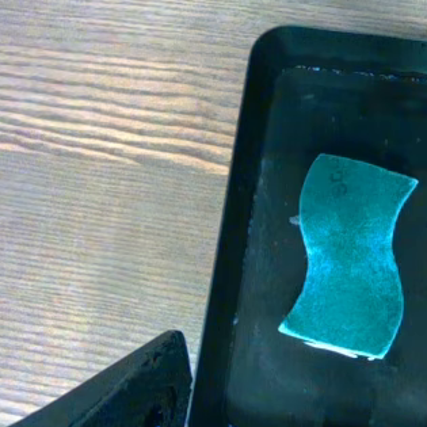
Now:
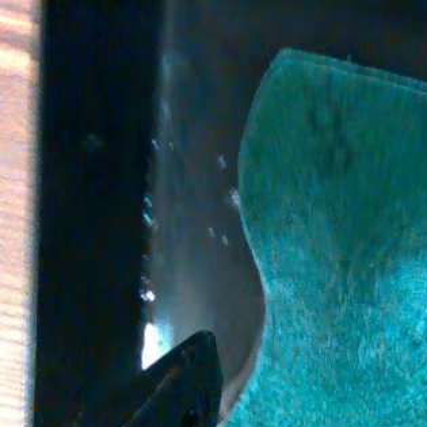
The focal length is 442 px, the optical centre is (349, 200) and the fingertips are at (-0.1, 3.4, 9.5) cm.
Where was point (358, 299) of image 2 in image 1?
[350, 246]
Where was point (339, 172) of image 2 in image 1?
[342, 196]
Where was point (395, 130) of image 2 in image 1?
[363, 180]
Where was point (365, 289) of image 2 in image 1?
[352, 242]
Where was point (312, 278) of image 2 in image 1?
[330, 243]
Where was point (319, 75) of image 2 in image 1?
[333, 160]
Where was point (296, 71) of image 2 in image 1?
[325, 159]
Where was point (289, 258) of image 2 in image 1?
[320, 235]
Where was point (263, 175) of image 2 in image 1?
[311, 200]
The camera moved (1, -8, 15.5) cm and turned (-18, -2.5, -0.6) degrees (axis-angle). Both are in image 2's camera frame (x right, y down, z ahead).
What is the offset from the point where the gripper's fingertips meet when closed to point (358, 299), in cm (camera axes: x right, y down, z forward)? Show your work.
In image 1: (350, 246)
Lens distortion: small
With the camera's turn undone = (350, 246) rotated by (18, 2.5, 0.6) degrees = (370, 106)
Disparity in y = 106 − 299 = -193 px
Pixels from centre = 106 − 200 = -94 px
Depth = (focal length × move down − pixels from centre × move ahead) ÷ disparity = (442 × (-8) − (-94) × 15.5) ÷ (-193) = (-3536 − (-1457)) ÷ (-193) = -2079 ÷ (-193) = 10.8 cm
Right of the camera = (x − centre x) × depth ÷ focal length = (358 − 349) × 10.8 ÷ 442 = 0.2 cm
Down from the camera = (y − centre y) × depth ÷ focal length = (299 − 200) × 10.8 ÷ 442 = 2.4 cm
Offset = (right, down, depth) − fingertips = (0.2, 2.4, 10.8) − (-0.1, 3.4, 9.5) = (0.3, -1.0, 1.3) cm
Between the fingers? no
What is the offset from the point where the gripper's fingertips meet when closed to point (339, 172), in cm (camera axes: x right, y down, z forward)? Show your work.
In image 1: (342, 196)
Lens distortion: small
With the camera's turn undone = (342, 196) rotated by (18, 2.5, 0.6) degrees = (362, 52)
Disparity in y = 52 − 172 = -120 px
Pixels from centre = 52 − 200 = -148 px
Depth = (focal length × move down − pixels from centre × move ahead) ÷ disparity = (442 × (-8) − (-148) × 15.5) ÷ (-120) = (-3536 − (-2294)) ÷ (-120) = -1242 ÷ (-120) = 10.3 cm
Right of the camera = (x − centre x) × depth ÷ focal length = (339 − 349) × 10.3 ÷ 442 = -0.2 cm
Down from the camera = (y − centre y) × depth ÷ focal length = (172 − 200) × 10.3 ÷ 442 = -0.7 cm
Offset = (right, down, depth) − fingertips = (-0.2, -0.7, 10.3) − (-0.1, 3.4, 9.5) = (-0.1, -4.1, 0.8) cm
Between the fingers? no
